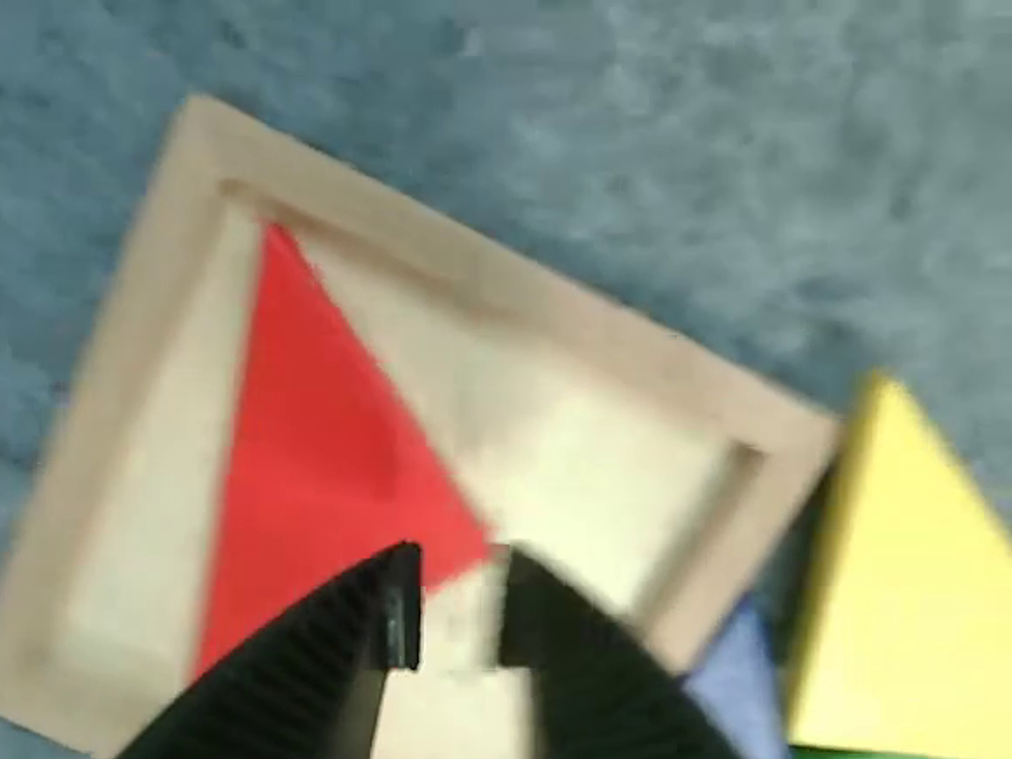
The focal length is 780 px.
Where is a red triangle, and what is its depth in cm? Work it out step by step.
Position in the image: (334, 473)
Edge pixels: (231, 449), (455, 482)
Size in pixels = sqrt((455 - 231)**2 + (482 - 449)**2) = 226 px
Actual size ~ 4.0 cm
Distance from the camera = focal length * actual size / size in pixels = 780 * 4.0 / 226 = 13.8 cm
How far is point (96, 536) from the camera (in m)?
0.146
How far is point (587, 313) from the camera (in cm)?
12.9
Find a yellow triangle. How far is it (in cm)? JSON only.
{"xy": [899, 578], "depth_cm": 13.1}
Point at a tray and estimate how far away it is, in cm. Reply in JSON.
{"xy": [489, 288], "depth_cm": 12.8}
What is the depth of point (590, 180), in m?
0.132
